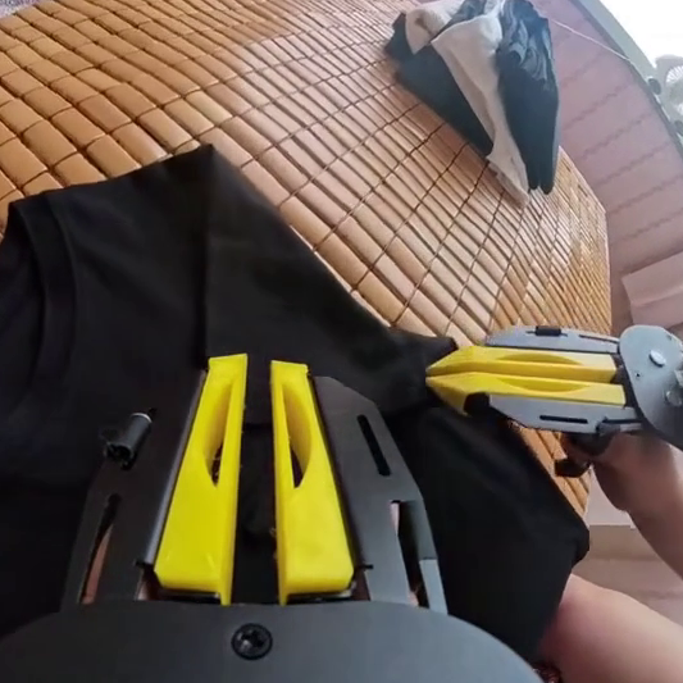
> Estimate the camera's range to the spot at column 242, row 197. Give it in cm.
22.7 cm
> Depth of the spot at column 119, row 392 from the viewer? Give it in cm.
16.6 cm
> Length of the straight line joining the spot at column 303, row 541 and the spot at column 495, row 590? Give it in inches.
12.5 in
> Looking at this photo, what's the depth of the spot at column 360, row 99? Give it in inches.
15.0 in
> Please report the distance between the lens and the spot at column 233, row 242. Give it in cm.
21.9 cm
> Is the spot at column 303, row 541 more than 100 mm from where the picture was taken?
no
